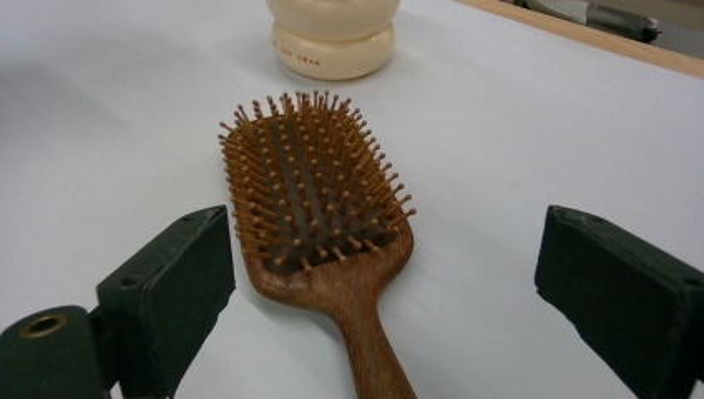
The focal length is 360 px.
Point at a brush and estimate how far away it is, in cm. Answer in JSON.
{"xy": [316, 192], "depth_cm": 18.6}
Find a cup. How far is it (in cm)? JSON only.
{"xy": [332, 32], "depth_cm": 25.6}
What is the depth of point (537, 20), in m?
0.406
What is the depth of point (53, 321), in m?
0.060
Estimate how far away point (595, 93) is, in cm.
29.0
